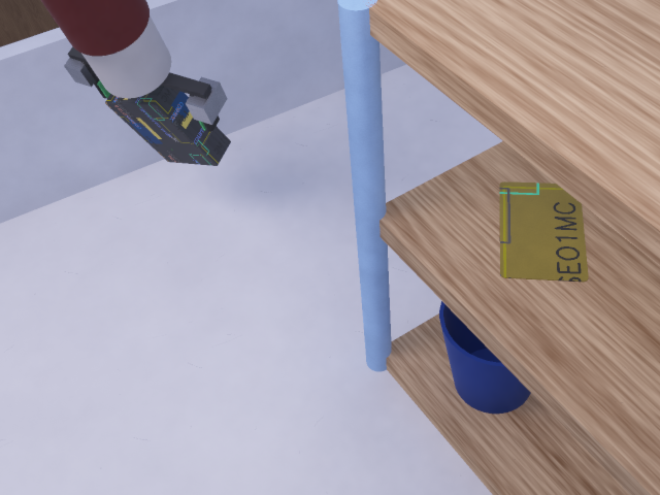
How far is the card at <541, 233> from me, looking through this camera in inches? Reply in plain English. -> Looks like 21.8 inches.
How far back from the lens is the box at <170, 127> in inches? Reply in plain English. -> It's roughly 27.7 inches from the lens.
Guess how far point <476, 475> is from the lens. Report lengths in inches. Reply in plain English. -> 25.2 inches or so.
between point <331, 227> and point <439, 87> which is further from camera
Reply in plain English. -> Farther: point <331, 227>
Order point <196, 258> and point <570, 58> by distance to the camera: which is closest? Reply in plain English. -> Point <570, 58> is nearer the lens.
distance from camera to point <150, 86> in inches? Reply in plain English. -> It's 25.5 inches away.
